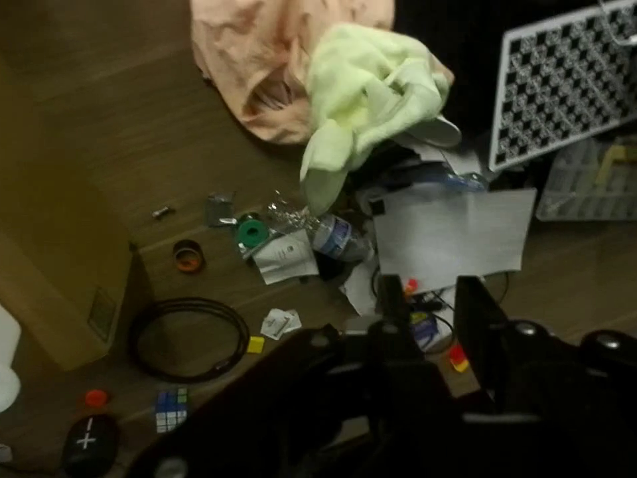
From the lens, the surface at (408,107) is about 0.492 meters away.
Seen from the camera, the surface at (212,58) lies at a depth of 0.649 meters.
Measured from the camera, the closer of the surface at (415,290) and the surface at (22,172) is the surface at (22,172).
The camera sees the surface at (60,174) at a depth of 0.667 meters.
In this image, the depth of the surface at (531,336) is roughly 0.121 meters.
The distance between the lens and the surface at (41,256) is 0.534 meters.
